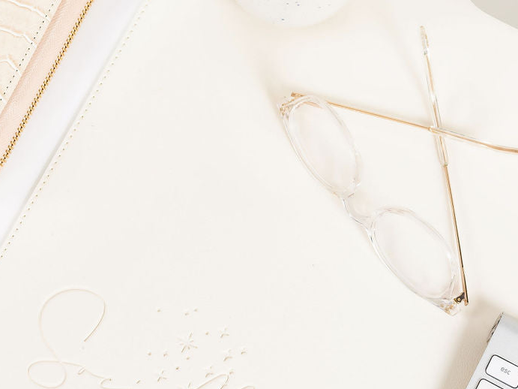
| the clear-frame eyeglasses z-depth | 0.717 m. |
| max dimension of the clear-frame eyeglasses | 0.137 m. |
